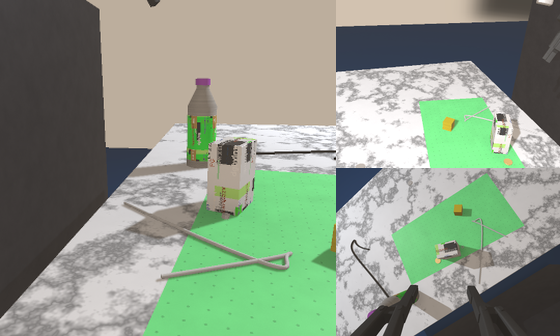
How far back from the lens is the coin @ x=438, y=260? A rough figure will do. roughly 42 cm
How far back from the lens is the box @ x=447, y=250? A rough figure will do. roughly 32 cm
How far back from the lens is the block @ x=458, y=210? A rough figure will do. roughly 39 cm
How far back from the lens is the spot at x=551, y=301? A rough figure will do. roughly 59 cm
How far back from the lens is the spot at x=556, y=331? A rough figure will do. roughly 44 cm
How far back from the lens is the spot at x=375, y=199? A rough figure will do. roughly 53 cm
